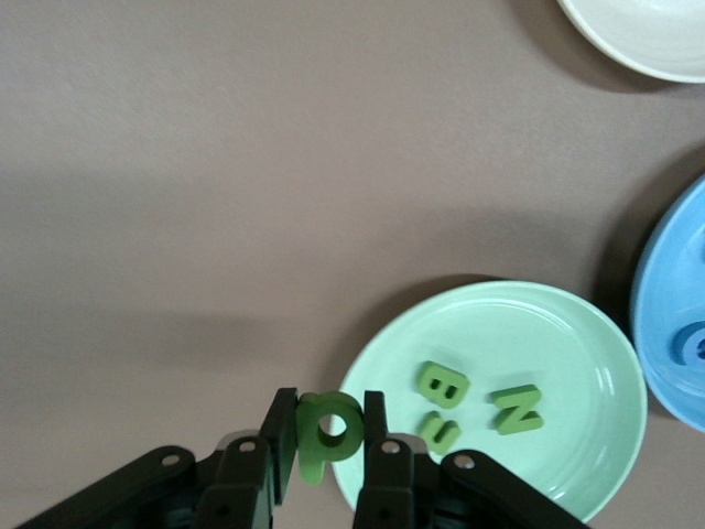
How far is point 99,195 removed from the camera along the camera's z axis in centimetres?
24.1

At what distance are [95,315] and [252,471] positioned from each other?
20.2 cm

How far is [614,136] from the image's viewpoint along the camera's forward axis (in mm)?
248

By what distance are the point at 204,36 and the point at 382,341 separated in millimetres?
191

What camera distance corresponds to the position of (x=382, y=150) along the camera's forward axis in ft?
0.796

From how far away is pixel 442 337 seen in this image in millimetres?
267

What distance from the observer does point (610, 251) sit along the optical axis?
0.266m

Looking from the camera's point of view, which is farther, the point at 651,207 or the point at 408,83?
the point at 651,207

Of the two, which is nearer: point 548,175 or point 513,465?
point 548,175

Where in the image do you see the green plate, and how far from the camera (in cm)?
(573, 330), 26.6 cm

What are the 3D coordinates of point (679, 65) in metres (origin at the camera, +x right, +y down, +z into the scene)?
(0.170, -0.107, 0.223)

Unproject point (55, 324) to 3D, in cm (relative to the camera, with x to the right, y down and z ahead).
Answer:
(-18.3, 3.4, 25.7)

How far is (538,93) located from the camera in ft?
0.786

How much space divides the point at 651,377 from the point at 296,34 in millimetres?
290

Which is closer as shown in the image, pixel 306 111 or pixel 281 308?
pixel 306 111

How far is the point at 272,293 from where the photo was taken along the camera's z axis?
26.0cm

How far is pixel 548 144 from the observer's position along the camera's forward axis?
247 mm

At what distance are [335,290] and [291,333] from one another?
0.128 feet
